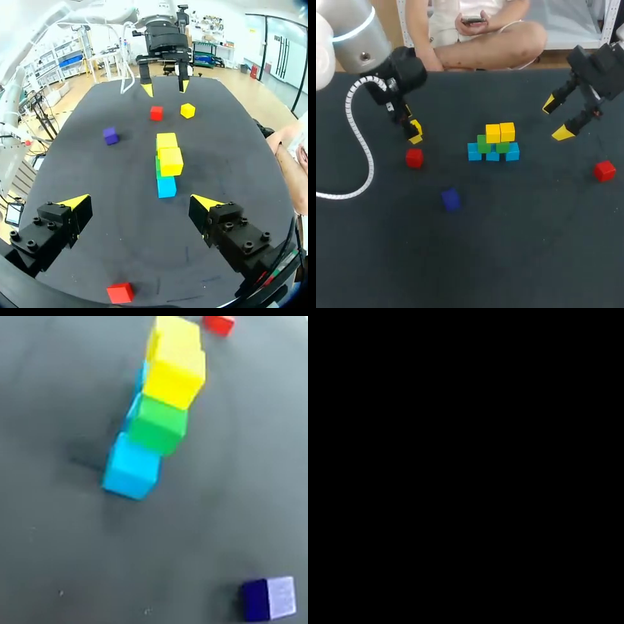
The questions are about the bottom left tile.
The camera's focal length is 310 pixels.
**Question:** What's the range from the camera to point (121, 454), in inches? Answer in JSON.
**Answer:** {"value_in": 7.9}

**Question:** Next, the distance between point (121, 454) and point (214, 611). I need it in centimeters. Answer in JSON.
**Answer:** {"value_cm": 13.0}

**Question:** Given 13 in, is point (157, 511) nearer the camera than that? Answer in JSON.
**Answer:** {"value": true}

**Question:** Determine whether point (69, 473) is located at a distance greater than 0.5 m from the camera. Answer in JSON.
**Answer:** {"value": false}

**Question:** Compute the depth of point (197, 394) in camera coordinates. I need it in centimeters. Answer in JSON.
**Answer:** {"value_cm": 30.9}

